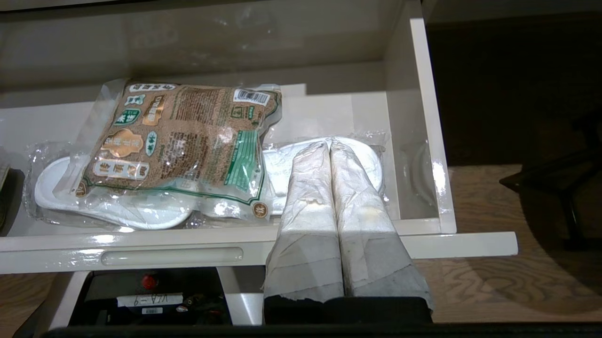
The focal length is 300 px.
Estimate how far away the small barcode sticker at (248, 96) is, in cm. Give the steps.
Physical size: about 5.5 cm
Opposite edges: (233, 94), (268, 99)
Size in the image = sqrt((268 - 233)^2 + (99 - 94)^2) = 35 px
Distance = focal length * physical size / size in the image = 300 * 5.5 / 35 = 47.1 cm
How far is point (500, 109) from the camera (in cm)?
90.6
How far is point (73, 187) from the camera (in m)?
0.443
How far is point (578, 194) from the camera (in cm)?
85.4
